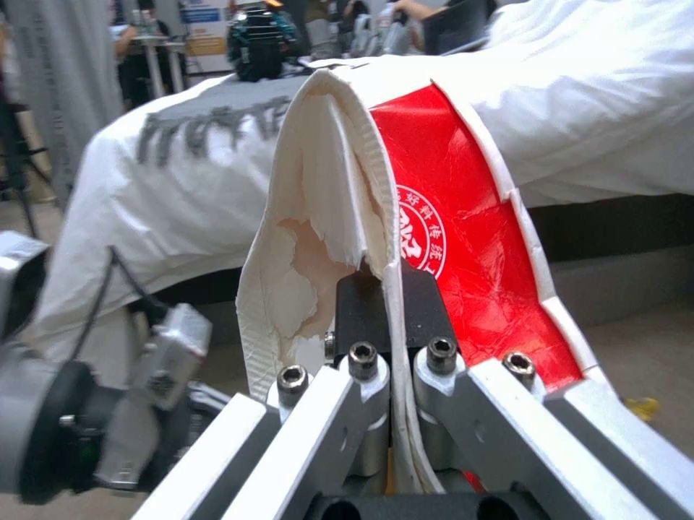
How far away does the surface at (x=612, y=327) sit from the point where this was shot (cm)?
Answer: 101.5 centimetres
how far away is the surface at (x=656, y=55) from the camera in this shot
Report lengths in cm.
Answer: 80.2 centimetres
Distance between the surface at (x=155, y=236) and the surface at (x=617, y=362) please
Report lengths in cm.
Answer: 119.2 centimetres
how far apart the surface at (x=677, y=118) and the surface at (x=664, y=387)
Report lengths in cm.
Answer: 48.4 centimetres
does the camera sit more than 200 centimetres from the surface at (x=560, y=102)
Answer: No
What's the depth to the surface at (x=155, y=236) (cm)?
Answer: 81.8 centimetres
